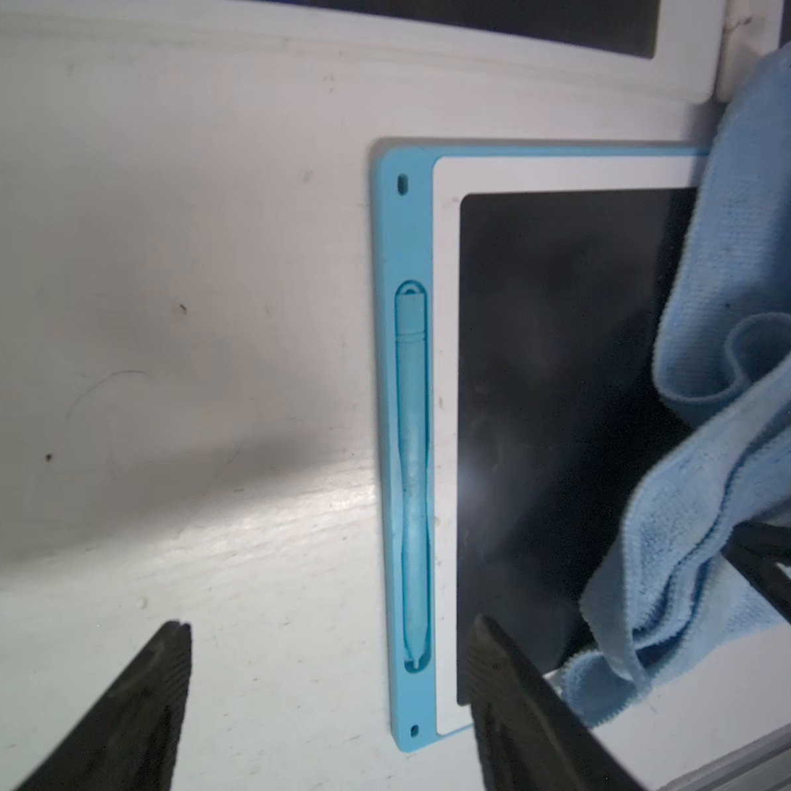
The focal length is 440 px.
Input: How far across, left or right, is the light-blue cloth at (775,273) from the jaws?
Output: 0.161 metres to the right
Input: Sideways and up-down adjustment to point the claw at the blue stylus?
Output: 0.026 metres to the right, then 0.000 metres up
Input: Which way, up or down in its own camera frame, should the end effector shift to point directly at the light-blue cloth?
Output: up
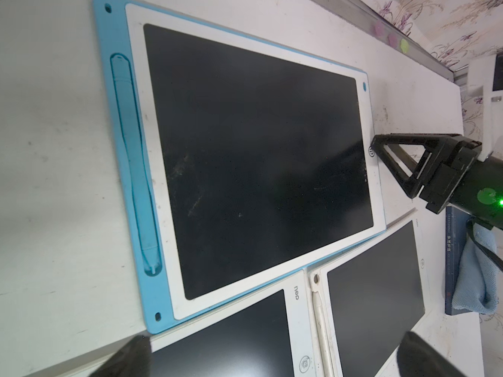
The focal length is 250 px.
Input: How far across, left or right, is the drawing tablet at (256,156) from the jaws?
Output: 0.016 metres to the left
Input: Which way, up or down in its own camera frame, should the end effector shift to point directly at the drawing tablet at (256,156)?
Output: up
